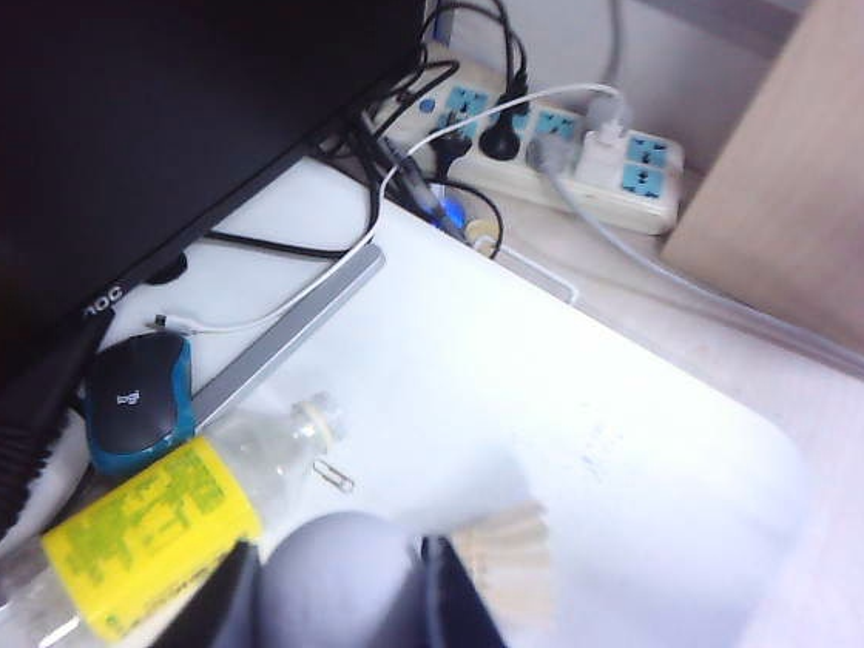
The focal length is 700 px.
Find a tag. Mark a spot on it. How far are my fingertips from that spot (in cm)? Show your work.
Where the fingertips would meet: pixel (345, 560), depth ≈ 9.5 cm
Tag: pixel (156, 536), depth ≈ 32.0 cm
Ahead = object depth - fingertip depth = 32.0 - 9.5 = 22.5 cm
Right of the fingertips ≈ -10.8 cm
Down from the fingertips ≈ 7.9 cm
Total distance = √(ahead² + right² + down²) = √(22.5² + (-10.8)² + 7.9²) = 26.2 cm
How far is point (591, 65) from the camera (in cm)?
65.7
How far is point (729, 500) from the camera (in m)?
0.416
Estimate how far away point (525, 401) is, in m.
0.440
